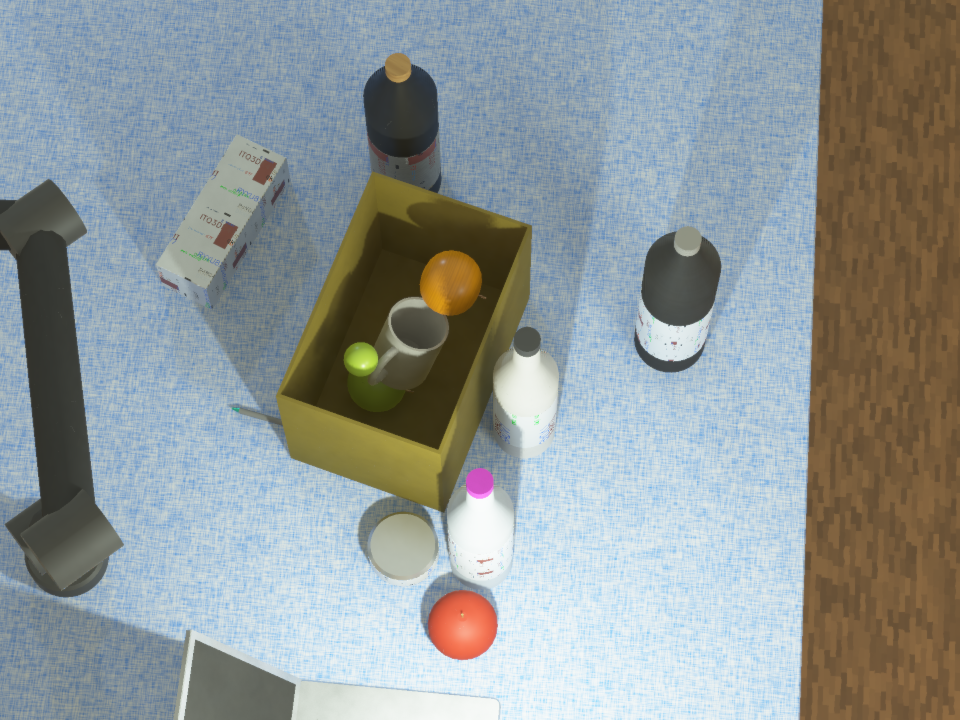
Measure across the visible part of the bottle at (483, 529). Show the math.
Physical size ≈ 7.4 cm
Endpoints: (447, 529), (513, 529)
Size in pixels = 513 − 447 = 66 px
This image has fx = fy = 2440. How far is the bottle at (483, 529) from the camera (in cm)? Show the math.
Distance from the camera = focal length × physical size ÷ size in pixels = 2440 × 7.4 ÷ 66 = 273.6 cm
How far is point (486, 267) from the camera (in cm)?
300.1
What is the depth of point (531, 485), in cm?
296.3
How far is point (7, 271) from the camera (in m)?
3.067
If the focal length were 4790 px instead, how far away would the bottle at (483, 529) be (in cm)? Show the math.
Distance from the camera = focal length × physical size ÷ size in pixels = 4790 × 7.4 ÷ 66 = 537.1 cm
